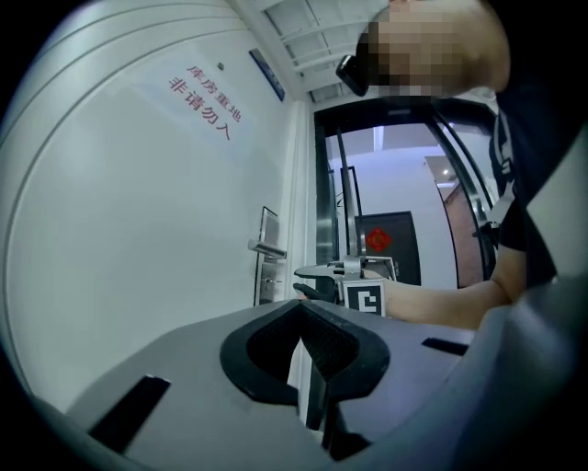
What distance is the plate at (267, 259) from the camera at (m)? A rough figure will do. roughly 0.4 m
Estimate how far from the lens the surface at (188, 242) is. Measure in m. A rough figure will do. roughly 0.2 m
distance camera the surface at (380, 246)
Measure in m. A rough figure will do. roughly 3.1 m
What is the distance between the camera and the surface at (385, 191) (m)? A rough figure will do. roughly 3.3 m
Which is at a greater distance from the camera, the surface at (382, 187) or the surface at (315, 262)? the surface at (382, 187)
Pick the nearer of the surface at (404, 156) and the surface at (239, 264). the surface at (239, 264)
